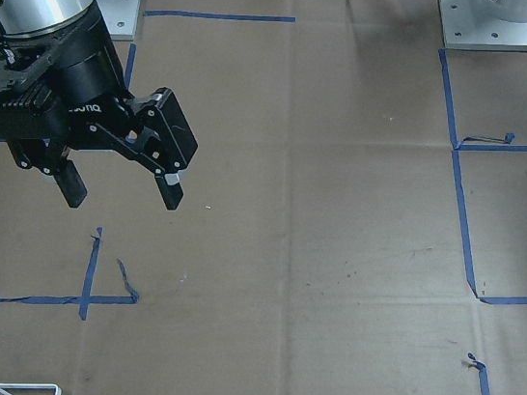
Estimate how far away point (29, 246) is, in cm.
86.9
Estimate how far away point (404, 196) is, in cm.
94.1
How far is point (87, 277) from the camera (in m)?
0.857
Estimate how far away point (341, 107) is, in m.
1.008
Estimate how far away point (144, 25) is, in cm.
107.5
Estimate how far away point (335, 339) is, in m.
0.832
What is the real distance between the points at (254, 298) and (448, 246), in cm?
26.6
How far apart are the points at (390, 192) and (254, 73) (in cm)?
28.7
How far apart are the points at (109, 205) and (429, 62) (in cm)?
52.4
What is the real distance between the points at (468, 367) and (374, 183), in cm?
28.1
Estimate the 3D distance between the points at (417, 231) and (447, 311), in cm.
11.7
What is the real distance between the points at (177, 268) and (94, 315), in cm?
11.4
